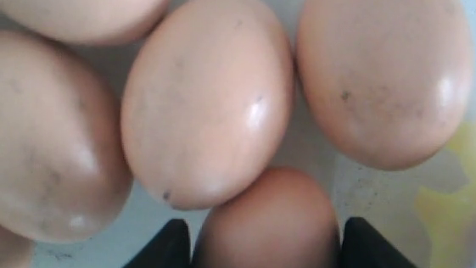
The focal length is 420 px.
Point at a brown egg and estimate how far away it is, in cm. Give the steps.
Position in the image: (385, 56)
Opposite edges: (298, 61), (472, 61)
Span in pixels = 472 - 298 = 174 px
True span ~ 4.0 cm
Depth = focal length * true span / span in pixels = 420 * 4.0 / 174 = 9.7 cm
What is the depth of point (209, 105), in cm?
9.2
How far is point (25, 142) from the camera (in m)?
0.095
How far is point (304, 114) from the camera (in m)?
0.137
